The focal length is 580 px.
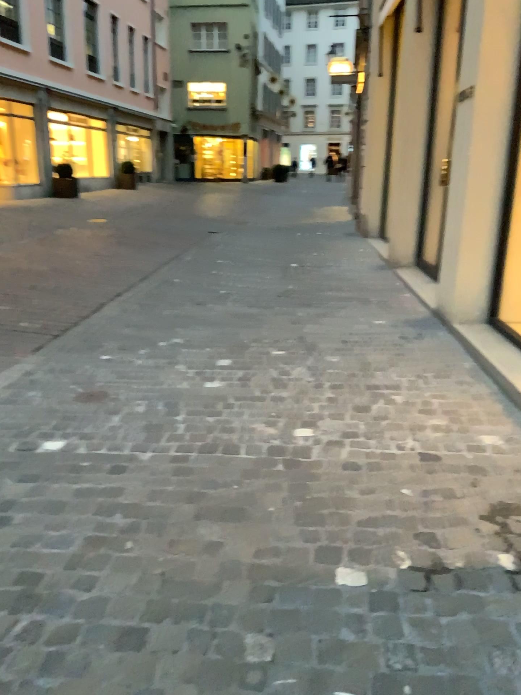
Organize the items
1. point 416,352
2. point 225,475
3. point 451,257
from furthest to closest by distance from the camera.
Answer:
point 451,257, point 416,352, point 225,475

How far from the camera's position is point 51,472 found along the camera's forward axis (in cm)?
251

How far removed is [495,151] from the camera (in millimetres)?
3996

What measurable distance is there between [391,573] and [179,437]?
4.18 feet

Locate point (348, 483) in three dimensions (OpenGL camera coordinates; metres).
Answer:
(0.36, -0.56, -2.40)

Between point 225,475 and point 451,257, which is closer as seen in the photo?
point 225,475

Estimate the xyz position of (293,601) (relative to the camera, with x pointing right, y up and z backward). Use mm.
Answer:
(99, -754, -1746)

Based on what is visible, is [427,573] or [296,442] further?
[296,442]

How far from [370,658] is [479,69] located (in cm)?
378

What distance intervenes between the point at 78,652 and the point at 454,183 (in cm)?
387

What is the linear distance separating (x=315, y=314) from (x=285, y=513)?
2.96 meters

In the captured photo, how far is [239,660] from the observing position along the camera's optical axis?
5.08 ft

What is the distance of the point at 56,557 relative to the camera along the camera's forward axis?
196cm

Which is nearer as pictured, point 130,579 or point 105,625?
point 105,625

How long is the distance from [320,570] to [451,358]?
2.34m

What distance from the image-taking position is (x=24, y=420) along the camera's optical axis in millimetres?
3051

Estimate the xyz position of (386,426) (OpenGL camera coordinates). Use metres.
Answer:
(0.63, -0.39, -2.90)

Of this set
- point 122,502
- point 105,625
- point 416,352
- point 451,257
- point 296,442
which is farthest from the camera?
point 451,257

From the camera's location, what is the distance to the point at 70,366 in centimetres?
382

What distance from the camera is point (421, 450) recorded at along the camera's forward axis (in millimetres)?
2646

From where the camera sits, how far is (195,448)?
2694 millimetres

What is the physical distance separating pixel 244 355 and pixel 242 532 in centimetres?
198

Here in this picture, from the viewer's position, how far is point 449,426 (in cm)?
288
